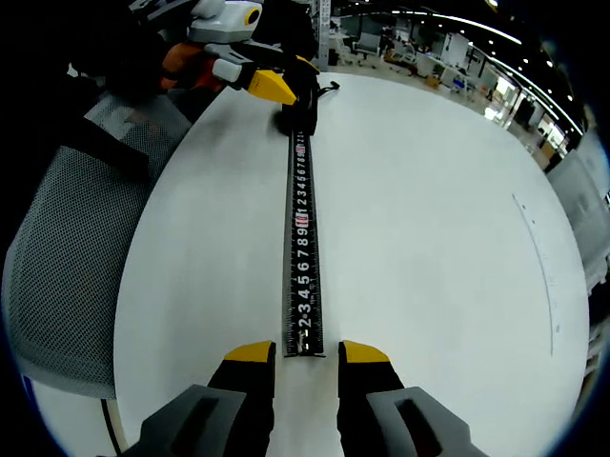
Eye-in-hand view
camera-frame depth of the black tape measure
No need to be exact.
Depth: 12 cm.
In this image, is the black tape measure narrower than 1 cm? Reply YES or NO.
NO.
